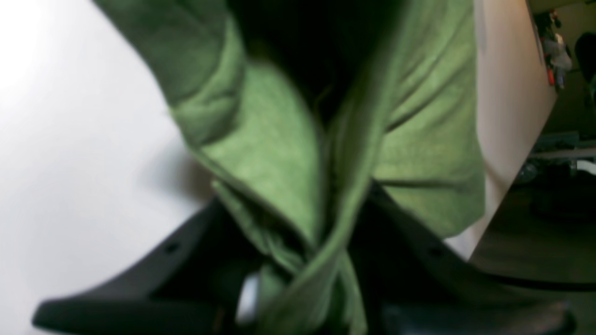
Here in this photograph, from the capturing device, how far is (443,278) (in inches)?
2.17

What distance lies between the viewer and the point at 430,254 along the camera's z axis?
62 millimetres
